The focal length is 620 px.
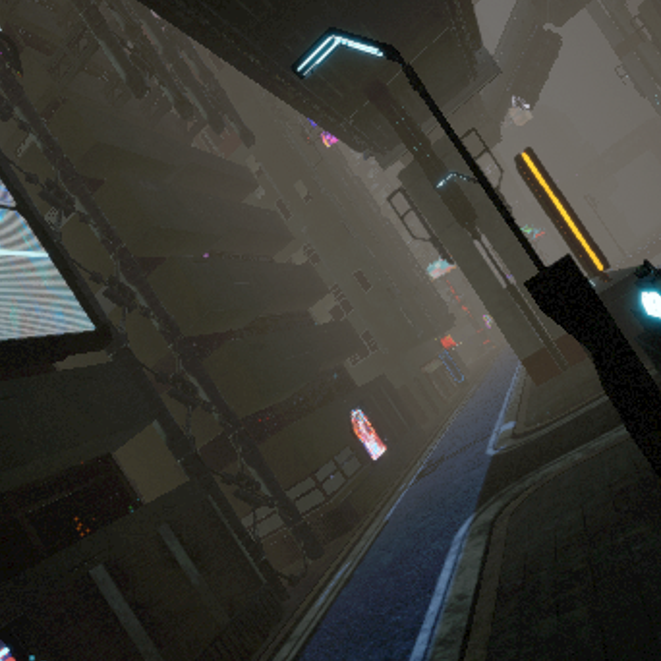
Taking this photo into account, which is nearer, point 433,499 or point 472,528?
point 472,528

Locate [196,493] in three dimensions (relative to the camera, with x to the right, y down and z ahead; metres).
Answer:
(-2.80, 3.44, 12.39)

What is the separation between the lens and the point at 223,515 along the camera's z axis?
1259 centimetres

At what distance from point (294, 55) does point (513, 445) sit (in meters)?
11.1

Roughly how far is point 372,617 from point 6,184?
37.0ft

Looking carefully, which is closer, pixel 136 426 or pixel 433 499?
pixel 136 426

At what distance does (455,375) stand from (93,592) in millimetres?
36535

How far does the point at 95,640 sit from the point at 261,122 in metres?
32.6

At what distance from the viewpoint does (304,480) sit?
1783cm

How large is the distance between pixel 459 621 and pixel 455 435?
16262mm

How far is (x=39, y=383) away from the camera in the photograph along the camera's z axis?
10.8 meters

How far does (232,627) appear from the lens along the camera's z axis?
10.7 m

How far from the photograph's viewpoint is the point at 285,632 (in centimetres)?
1107

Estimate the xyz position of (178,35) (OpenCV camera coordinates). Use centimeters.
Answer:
(-658, -1229, 2858)

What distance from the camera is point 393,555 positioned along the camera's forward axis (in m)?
12.0

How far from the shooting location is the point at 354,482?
19098mm

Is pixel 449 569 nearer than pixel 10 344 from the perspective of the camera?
Yes

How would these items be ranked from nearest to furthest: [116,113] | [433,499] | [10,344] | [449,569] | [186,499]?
[449,569], [10,344], [186,499], [433,499], [116,113]

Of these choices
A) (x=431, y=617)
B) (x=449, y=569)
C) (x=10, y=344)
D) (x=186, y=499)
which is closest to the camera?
(x=431, y=617)

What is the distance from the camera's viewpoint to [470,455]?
1755cm

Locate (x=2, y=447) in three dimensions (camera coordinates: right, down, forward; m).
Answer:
(-5.15, 1.85, 9.24)

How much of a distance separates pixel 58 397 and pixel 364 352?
84.8ft

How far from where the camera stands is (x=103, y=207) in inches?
744
